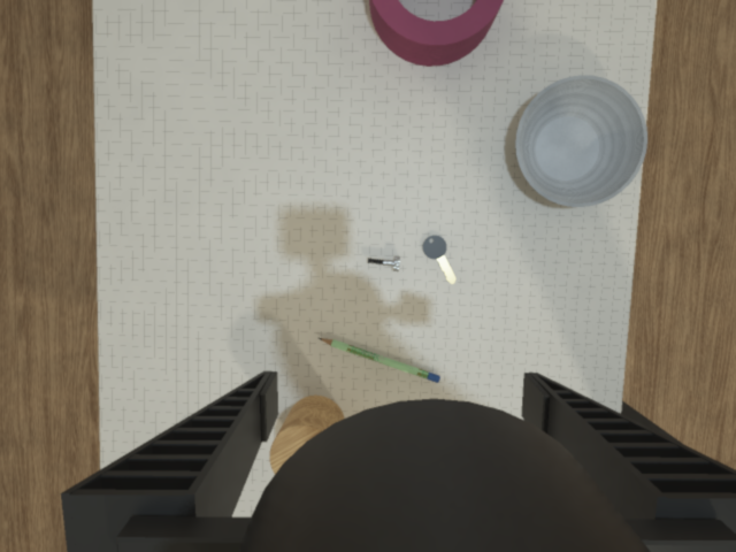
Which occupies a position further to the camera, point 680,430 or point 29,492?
point 29,492

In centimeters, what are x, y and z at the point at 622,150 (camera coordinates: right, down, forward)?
(21.9, -10.8, 40.4)

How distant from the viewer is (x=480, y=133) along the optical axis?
0.42m

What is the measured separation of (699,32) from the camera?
102.5 centimetres

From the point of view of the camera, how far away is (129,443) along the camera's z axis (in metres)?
0.47

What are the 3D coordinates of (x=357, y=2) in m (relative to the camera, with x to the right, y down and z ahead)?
(-0.010, -0.243, 0.419)

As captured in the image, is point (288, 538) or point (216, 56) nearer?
point (288, 538)

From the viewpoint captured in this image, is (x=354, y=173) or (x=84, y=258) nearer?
(x=354, y=173)

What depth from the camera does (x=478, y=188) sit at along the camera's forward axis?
16.88 inches

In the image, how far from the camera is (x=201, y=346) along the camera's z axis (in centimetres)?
45.3

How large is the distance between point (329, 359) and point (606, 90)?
0.34 meters

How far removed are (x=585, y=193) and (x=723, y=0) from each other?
0.99 m

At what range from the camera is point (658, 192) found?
1058 mm

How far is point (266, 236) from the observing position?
44.1cm

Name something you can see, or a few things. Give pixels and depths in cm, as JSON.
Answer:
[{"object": "cylinder", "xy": [303, 427], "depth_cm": 38.2}, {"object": "key", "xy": [438, 254], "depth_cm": 43.2}, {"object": "bolt", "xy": [386, 262], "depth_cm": 42.8}, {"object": "bowl", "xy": [581, 140], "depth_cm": 41.7}, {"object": "pencil", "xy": [382, 360], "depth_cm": 44.0}]

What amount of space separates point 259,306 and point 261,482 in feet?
0.57

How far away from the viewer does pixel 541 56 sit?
16.39 inches

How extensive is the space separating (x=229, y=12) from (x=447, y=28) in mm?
200
